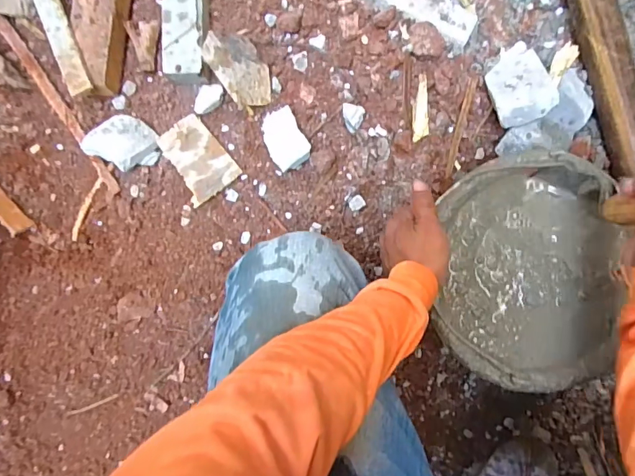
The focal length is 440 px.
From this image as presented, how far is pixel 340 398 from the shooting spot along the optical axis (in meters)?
0.319

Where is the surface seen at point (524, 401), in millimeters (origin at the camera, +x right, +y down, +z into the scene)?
(302, 237, 615)

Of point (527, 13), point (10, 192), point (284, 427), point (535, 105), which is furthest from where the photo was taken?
point (10, 192)

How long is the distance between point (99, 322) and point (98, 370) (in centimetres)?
6.9

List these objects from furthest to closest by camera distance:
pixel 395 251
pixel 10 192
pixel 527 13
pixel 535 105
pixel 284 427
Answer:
pixel 10 192 → pixel 527 13 → pixel 535 105 → pixel 395 251 → pixel 284 427

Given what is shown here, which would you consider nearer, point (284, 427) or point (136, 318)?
point (284, 427)

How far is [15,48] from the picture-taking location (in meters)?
0.741

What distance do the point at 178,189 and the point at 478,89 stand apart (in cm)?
46.2

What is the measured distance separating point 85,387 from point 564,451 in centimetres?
69.5

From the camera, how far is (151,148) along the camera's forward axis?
67.3cm

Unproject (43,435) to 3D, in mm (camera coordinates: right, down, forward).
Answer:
(-399, 293, 703)

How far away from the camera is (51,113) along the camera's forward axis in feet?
2.411

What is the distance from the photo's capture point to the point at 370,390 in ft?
1.131

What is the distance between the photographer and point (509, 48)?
63.1 cm

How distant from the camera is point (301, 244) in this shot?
42.0 cm

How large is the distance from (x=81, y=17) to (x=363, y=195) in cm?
47.4

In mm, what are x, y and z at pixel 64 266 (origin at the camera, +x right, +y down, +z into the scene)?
(-370, 42, 703)

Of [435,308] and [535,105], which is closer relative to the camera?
[435,308]

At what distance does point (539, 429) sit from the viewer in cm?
61.0

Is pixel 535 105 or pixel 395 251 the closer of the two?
pixel 395 251

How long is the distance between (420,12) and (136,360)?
650mm

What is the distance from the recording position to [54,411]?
2.284ft
